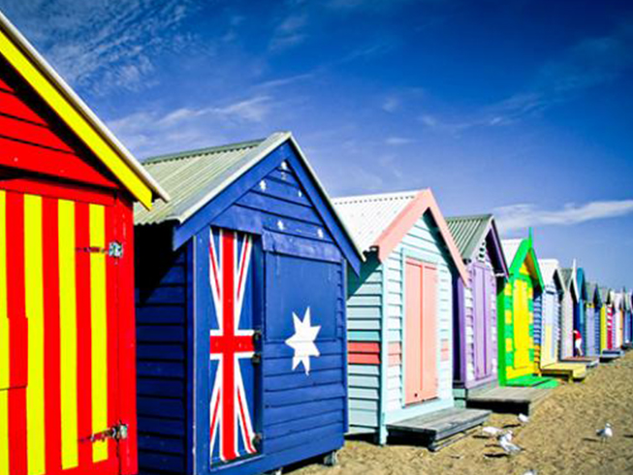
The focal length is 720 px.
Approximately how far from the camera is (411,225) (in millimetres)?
11243

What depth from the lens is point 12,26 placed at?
16.0ft

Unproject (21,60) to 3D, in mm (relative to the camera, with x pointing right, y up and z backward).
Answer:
(-2050, 1231, -5003)

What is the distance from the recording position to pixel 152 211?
22.6 ft

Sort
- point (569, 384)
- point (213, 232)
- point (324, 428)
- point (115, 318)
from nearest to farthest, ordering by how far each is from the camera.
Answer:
1. point (115, 318)
2. point (213, 232)
3. point (324, 428)
4. point (569, 384)

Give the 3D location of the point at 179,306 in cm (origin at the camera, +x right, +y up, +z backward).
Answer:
(-125, -64, -660)

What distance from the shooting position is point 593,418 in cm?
1338

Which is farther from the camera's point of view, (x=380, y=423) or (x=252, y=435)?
(x=380, y=423)

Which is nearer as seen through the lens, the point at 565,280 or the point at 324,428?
the point at 324,428

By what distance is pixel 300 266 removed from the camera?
329 inches

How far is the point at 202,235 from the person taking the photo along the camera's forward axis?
6.73 meters

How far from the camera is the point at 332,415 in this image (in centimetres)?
896

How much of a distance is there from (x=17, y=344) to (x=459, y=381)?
10.2 m

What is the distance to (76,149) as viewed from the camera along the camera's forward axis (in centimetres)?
551

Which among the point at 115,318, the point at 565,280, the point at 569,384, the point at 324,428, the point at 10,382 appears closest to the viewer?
the point at 10,382

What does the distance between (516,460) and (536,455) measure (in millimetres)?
540

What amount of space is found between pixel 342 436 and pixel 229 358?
2697 millimetres

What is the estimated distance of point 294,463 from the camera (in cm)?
880

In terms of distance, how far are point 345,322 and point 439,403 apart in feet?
12.5

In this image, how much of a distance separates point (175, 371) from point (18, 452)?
183 cm

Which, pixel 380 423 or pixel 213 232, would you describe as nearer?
pixel 213 232

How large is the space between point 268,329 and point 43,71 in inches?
142

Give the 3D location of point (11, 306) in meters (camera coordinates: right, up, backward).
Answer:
(-2.09, -0.47, -4.92)
